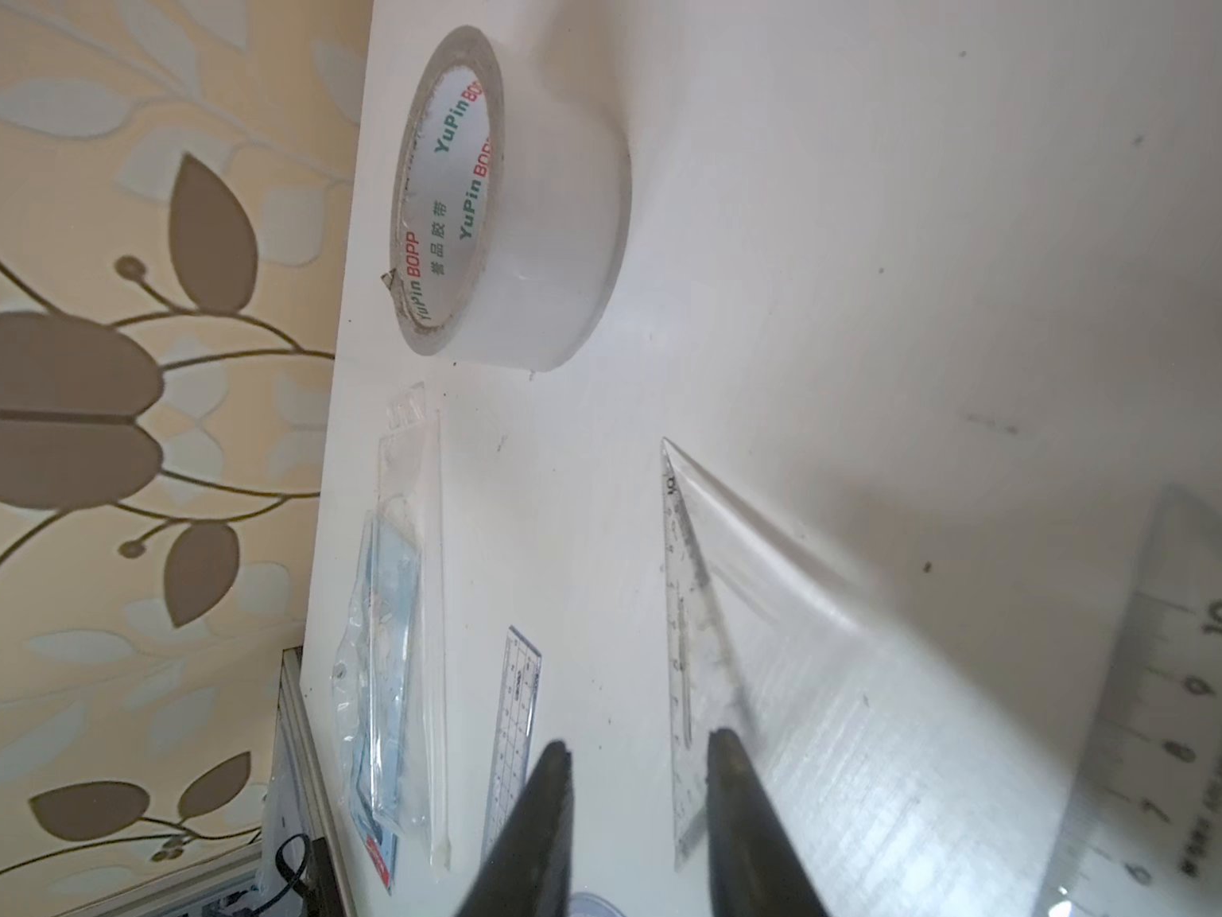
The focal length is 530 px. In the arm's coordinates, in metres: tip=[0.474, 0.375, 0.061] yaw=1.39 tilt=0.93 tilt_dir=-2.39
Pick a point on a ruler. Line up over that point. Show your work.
Ruler: at (1216, 852)
Going straight down, the gripper lands at: (784, 697)
Gap right in the image ≈ 0.071 m
Gap up in the image ≈ -0.001 m
Image right, in the arm's axes = (cos(yaw), sin(yaw)) = (cos(1.39), sin(1.39)) = (0.180, 0.984)
Image up, in the arm's axes = (-sin(yaw), cos(yaw)) = (-0.984, 0.180)
Move = gap right * image right + gap up * image up = 0.071 * (0.180, 0.984) + (-0.001) * (-0.984, 0.180) = (0.014, 0.070) m
New position = tip + move = (0.474, 0.375) + (0.014, 0.070) = (0.488, 0.445) m
Length of the move = sqrt(0.014^2 + 0.070^2) = 0.071 m
Lined up already (within 0.02 m)? 0.071 >= 0.02, so no
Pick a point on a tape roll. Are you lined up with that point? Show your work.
Tape roll: at (511, 193)
Going straight down, the gripper lands at: (784, 697)
Gap right in the image ≈ -0.057 m
Gap up in the image ≈ 0.122 m
Image right, in the arm's axes = (cos(yaw), sin(yaw)) = (cos(1.39), sin(1.39)) = (0.180, 0.984)
Image up, in the arm's axes = (-sin(yaw), cos(yaw)) = (-0.984, 0.180)
Move = gap right * image right + gap up * image up = -0.057 * (0.180, 0.984) + 0.122 * (-0.984, 0.180) = (-0.130, -0.034) m
New position = tip + move = (0.474, 0.375) + (-0.130, -0.034) = (0.344, 0.341) m
Length of the move = sqrt((-0.130)^2 + (-0.034)^2) = 0.134 m
Lined up (within 0.02 m)? 0.134 >= 0.02, so no
